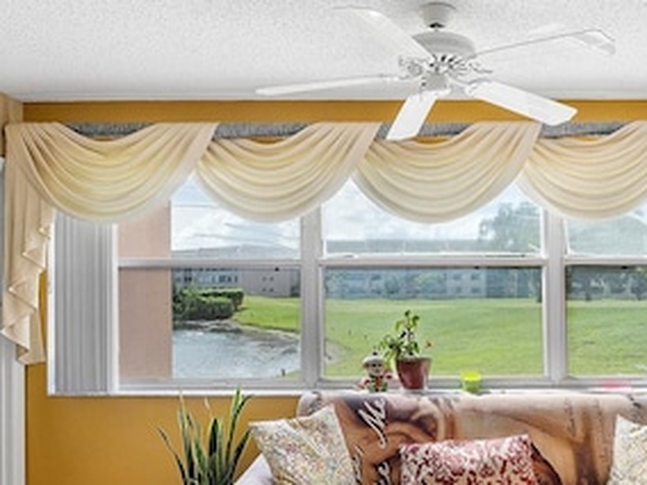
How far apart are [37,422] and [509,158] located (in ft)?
9.46

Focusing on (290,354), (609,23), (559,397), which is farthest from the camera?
(290,354)

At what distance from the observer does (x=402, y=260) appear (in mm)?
4311

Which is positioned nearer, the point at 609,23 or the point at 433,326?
the point at 609,23

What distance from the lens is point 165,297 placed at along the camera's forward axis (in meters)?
4.50

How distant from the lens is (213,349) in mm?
4444

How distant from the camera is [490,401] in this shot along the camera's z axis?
3.76 meters

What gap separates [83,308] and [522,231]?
245cm

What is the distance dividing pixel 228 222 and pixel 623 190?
217 centimetres

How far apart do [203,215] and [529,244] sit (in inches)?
72.5

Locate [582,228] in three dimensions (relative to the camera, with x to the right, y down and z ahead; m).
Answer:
(1.45, -0.08, 4.21)

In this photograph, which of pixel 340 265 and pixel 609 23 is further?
pixel 340 265

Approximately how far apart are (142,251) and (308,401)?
4.39 feet

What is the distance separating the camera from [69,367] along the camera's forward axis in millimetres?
4400

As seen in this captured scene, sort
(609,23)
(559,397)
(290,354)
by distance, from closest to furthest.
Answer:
1. (609,23)
2. (559,397)
3. (290,354)

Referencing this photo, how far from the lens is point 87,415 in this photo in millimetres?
4320

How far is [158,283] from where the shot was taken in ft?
14.8

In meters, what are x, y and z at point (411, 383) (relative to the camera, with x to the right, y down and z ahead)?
(0.46, 0.74, 3.99)

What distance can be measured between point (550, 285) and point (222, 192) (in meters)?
1.85

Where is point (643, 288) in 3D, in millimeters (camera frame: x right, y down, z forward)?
(1800, 253, 4143)

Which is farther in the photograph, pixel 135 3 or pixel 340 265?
pixel 340 265

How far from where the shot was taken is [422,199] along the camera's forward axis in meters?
4.07

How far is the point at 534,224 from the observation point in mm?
4259
